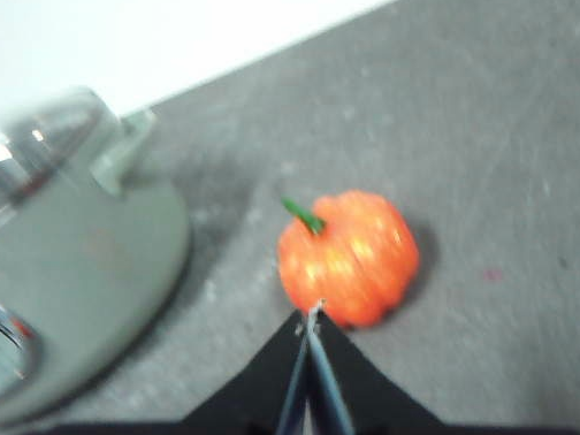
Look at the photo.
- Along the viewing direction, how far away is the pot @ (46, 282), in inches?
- 12.5 in.
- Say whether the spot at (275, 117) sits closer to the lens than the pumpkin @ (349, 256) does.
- No.
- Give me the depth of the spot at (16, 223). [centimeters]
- 30.4 cm.
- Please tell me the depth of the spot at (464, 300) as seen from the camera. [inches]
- 11.2 in.
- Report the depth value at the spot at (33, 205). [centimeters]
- 31.0 cm.
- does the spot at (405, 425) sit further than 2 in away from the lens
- Yes.
